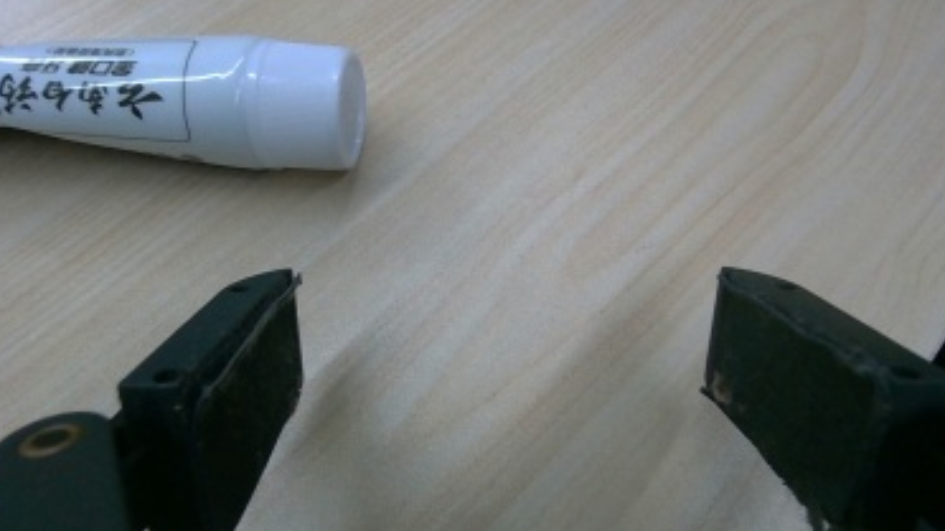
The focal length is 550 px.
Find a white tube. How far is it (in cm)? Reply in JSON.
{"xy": [227, 100], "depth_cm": 11.2}
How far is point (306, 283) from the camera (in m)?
0.122
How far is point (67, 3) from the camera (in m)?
0.161
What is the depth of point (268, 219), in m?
0.129
